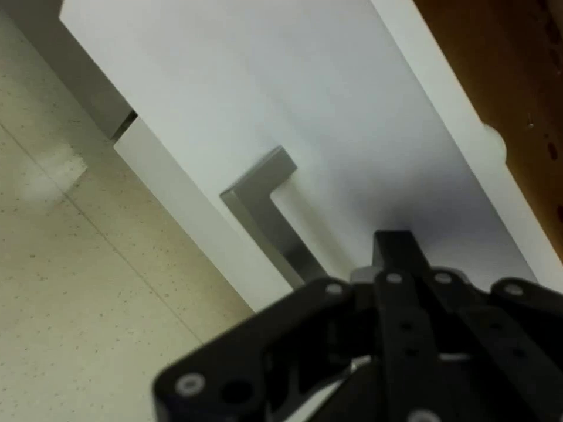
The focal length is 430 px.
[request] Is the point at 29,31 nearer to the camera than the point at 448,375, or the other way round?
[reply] The point at 448,375.
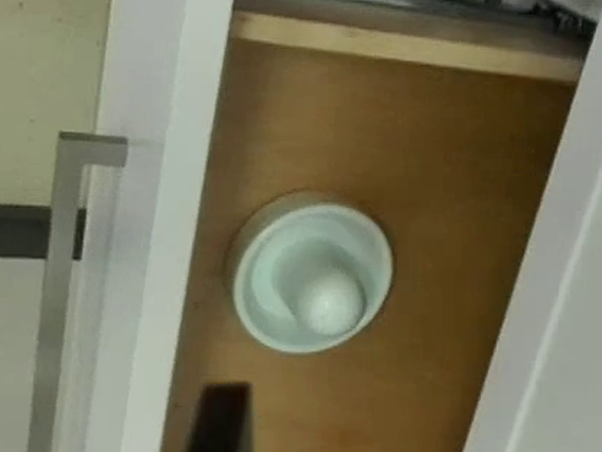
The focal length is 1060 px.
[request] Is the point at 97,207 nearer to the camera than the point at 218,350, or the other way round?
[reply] The point at 97,207.
